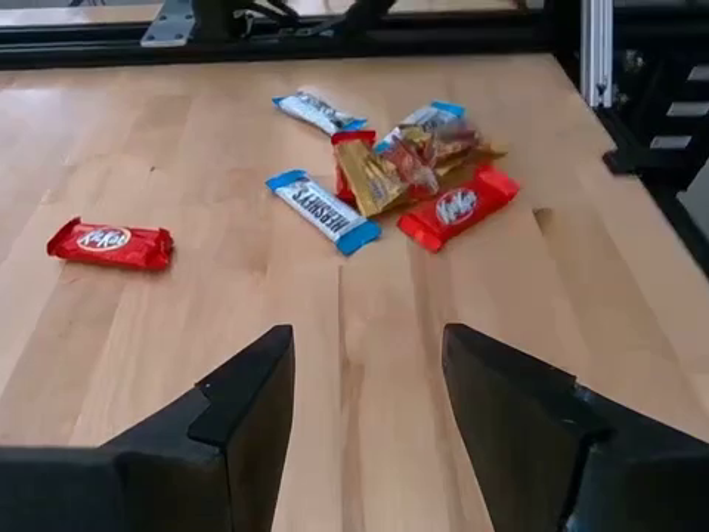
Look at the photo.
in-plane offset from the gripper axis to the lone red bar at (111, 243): Left 6.0 inches, down 1.5 inches
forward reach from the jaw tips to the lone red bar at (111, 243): 8.3 inches
